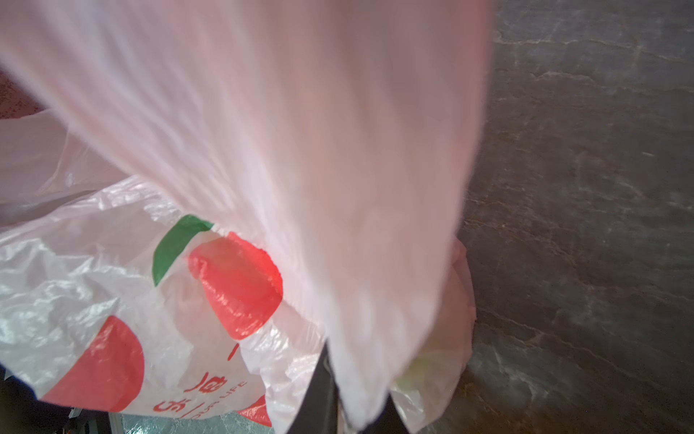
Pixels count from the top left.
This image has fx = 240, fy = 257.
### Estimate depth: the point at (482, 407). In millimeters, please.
approx. 163 mm

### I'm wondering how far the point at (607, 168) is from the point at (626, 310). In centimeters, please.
approx. 9.6 cm

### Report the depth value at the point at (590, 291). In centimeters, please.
approx. 16.3 cm

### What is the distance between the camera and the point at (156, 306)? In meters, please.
approx. 0.089 m

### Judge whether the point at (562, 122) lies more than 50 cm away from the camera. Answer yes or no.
no

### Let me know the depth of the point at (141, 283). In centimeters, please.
approx. 8.7 cm

